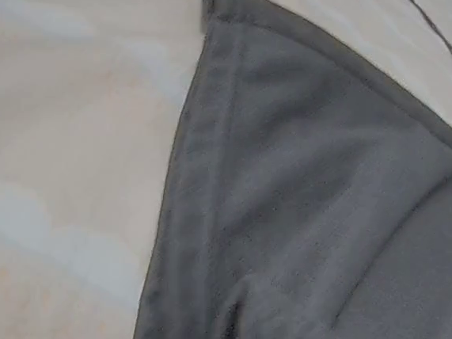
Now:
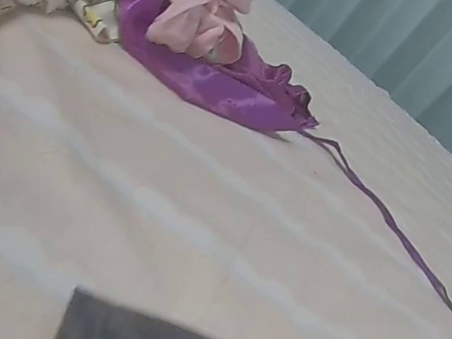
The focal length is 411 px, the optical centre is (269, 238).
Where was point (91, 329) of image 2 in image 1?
[232, 1]
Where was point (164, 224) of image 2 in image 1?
out of view
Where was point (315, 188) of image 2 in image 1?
out of view
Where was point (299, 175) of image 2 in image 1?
out of view
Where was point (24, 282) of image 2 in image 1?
out of view
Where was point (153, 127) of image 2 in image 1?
out of view
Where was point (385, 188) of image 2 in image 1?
out of view
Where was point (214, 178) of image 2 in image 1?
out of view
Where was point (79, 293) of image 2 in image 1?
out of view
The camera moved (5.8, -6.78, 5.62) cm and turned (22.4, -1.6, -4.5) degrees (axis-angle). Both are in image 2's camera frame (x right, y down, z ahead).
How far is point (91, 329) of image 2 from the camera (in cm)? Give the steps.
Match in image 1: (232, 1)
Lens distortion: too large to triangulate
Depth by eye ≈ 14.0 cm
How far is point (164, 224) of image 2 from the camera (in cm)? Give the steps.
Match in image 1: out of view, so can't triangulate
Depth by eye ≈ 21.5 cm
